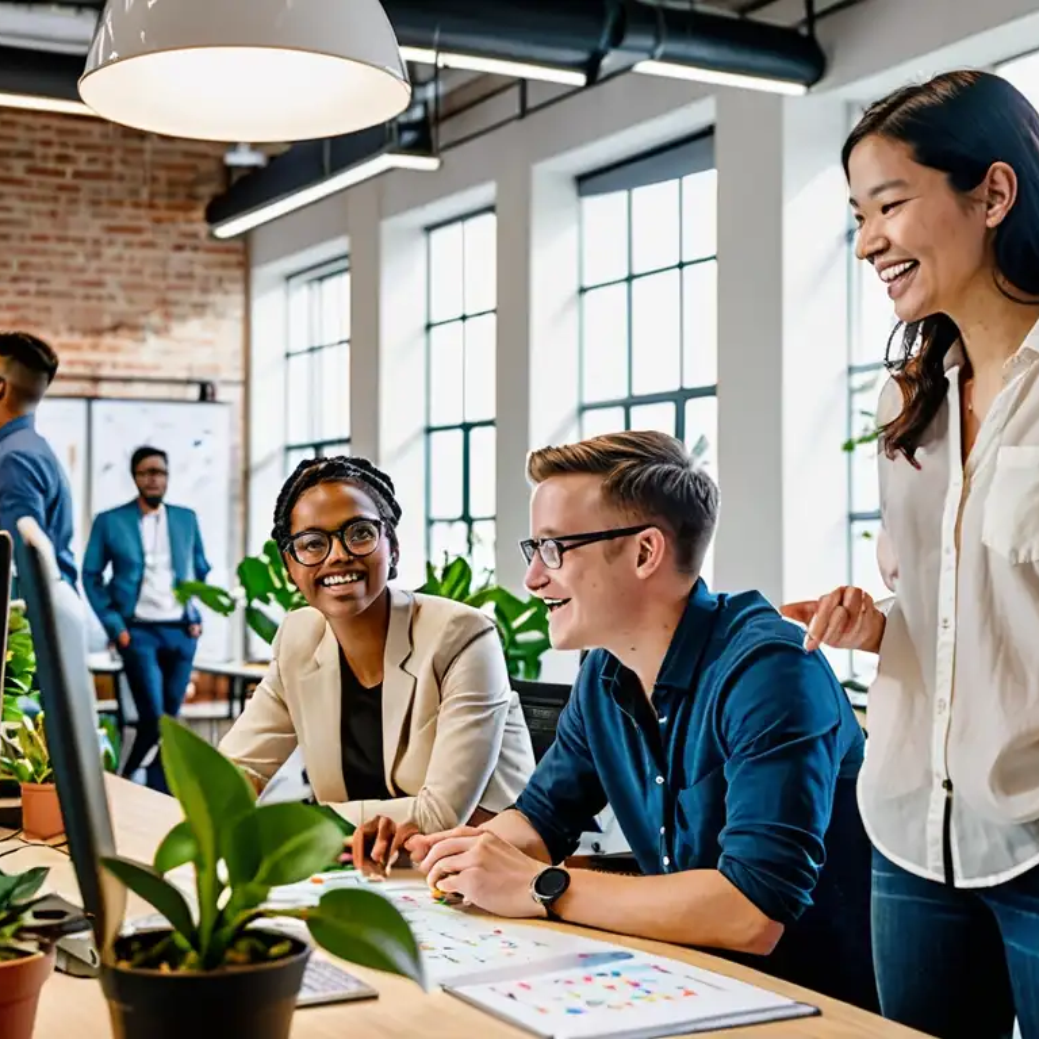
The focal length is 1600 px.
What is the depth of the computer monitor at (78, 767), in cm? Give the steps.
Edge pixels: (25, 520), (106, 961)
Real span ≈ 28.5 cm
Span in pixels = √((106 − 25)² + (961 − 520)²) = 448 px
Distance from the camera = focal length × real span ÷ span in pixels = 1600 × 28.5 ÷ 448 = 101.8 cm
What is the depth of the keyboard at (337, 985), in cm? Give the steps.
Edge pixels: (296, 1001), (377, 991)
Real span ≈ 7.8 cm
Span in pixels = √((377 − 296)² + (1001 − 991)²) = 82 px
Distance from the camera = focal length × real span ÷ span in pixels = 1600 × 7.8 ÷ 82 = 152.2 cm
